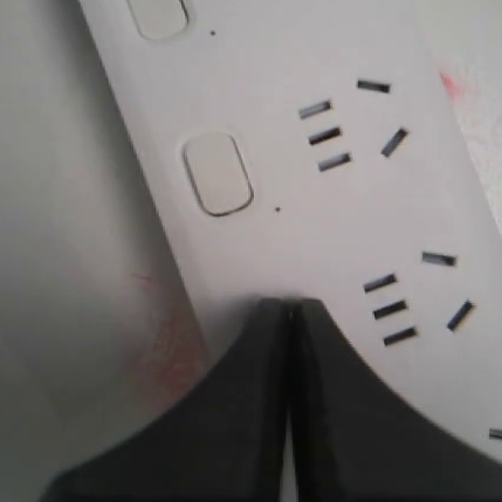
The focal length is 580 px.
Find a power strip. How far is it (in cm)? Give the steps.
Pixel: (300, 146)
Edge pixels: (186, 285), (477, 179)
Span in the image = √((477 − 186)² + (285 − 179)²) = 310 px
True span ≈ 7.0 cm
Depth = focal length × true span ÷ span in the image = 580 × 7.0 ÷ 310 = 13.1 cm
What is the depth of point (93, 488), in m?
0.053
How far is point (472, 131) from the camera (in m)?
0.159
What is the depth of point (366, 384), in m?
0.083
